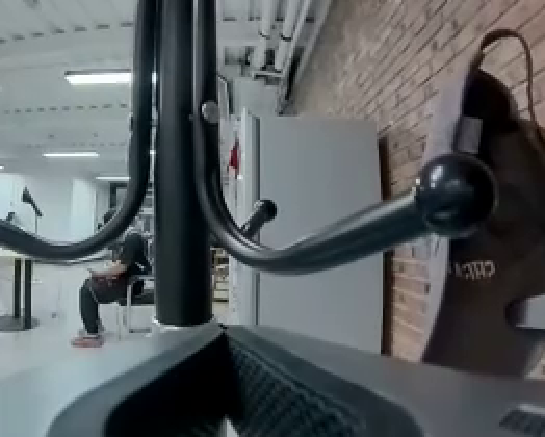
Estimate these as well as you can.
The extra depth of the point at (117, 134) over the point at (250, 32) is 1.0 m.
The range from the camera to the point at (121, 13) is 2.3 m.
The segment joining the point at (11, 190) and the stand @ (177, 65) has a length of 4.6 m.
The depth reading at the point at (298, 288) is 1.2 m.
